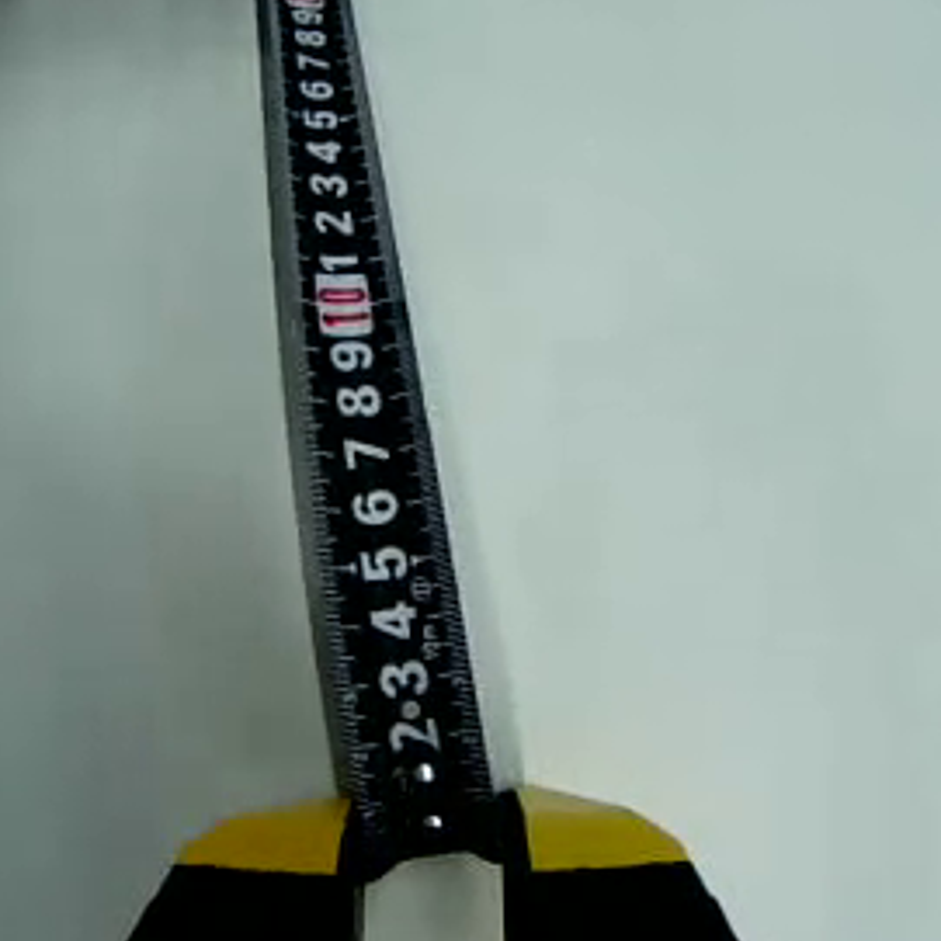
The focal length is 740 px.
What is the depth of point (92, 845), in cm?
12.2
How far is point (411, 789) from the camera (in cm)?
11.2
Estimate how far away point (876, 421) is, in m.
0.141
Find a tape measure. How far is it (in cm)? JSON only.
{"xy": [369, 501], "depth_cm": 12.7}
